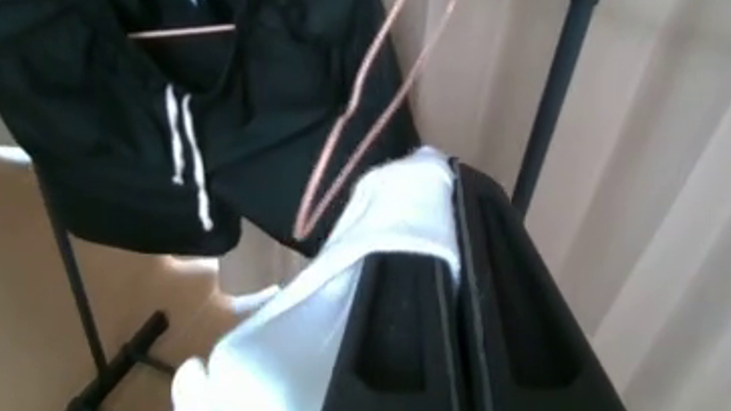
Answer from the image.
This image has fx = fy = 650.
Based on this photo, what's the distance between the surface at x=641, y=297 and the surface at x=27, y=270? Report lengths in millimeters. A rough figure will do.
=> 1444
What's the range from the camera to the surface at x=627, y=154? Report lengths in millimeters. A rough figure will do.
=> 1016
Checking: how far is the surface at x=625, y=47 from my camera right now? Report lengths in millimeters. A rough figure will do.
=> 922
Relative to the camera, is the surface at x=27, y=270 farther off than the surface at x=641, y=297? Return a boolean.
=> True
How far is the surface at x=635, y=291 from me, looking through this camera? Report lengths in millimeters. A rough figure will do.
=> 1115
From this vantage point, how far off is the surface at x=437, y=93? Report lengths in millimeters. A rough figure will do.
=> 1074
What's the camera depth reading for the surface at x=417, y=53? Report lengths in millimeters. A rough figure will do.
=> 1031
